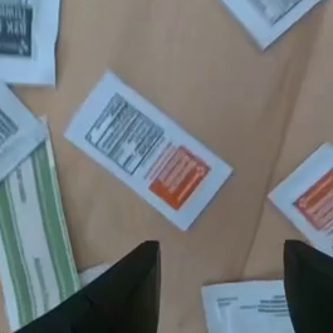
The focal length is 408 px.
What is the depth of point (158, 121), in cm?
15.9
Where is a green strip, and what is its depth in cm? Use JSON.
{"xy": [31, 236], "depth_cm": 16.6}
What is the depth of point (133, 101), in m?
0.159
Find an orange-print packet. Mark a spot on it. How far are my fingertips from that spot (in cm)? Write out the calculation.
Where the fingertips would meet: at (225, 262), depth ≈ 11.0 cm
Orange-print packet: at (148, 150), depth ≈ 16.1 cm
Ahead = object depth − fingertip depth = 16.1 − 11.0 = 5.1 cm
Right of the fingertips ≈ -2.5 cm
Down from the fingertips ≈ -3.5 cm
Total distance = √(ahead² + right² + down²) = √(5.1² + (-2.5)² + (-3.5)²) = 6.7 cm
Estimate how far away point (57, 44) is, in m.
0.160
